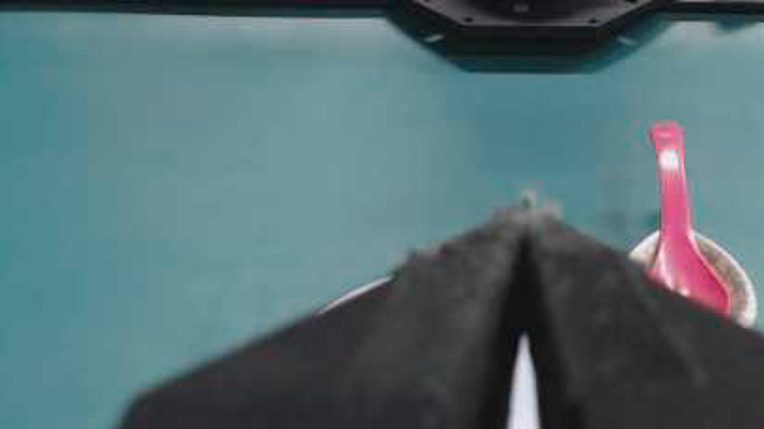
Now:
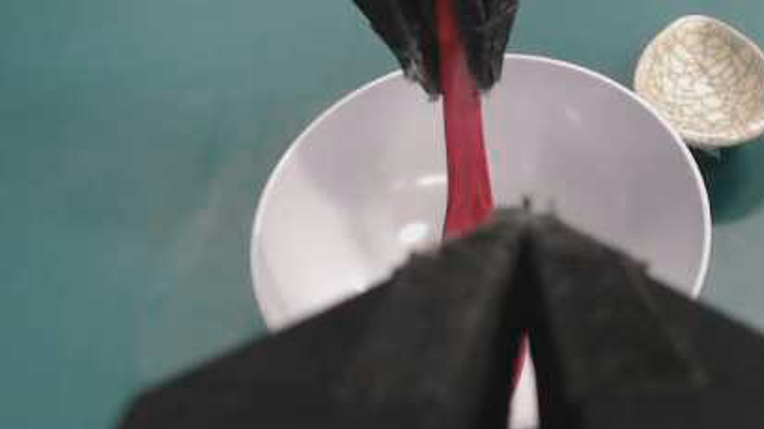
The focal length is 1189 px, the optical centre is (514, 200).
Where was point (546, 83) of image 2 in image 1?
hidden
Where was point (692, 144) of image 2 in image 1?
hidden
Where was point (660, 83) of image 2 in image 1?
hidden
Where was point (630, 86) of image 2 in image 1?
hidden
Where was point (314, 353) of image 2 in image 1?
on the gripper
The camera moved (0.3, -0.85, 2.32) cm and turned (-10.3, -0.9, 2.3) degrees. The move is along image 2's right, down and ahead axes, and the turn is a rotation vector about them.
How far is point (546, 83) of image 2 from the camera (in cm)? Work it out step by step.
Same point in image 1: hidden, so can't triangulate
Estimated depth ~ 46.5 cm
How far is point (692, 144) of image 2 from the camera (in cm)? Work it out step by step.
Same point in image 1: hidden, so can't triangulate
Estimated depth ~ 48.4 cm
